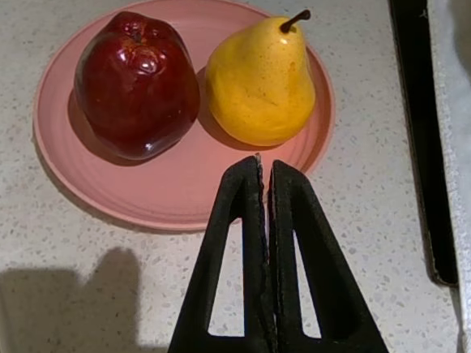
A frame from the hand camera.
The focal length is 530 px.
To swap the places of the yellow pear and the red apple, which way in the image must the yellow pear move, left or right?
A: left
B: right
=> A: left
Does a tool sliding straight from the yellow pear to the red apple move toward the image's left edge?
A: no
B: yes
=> B: yes
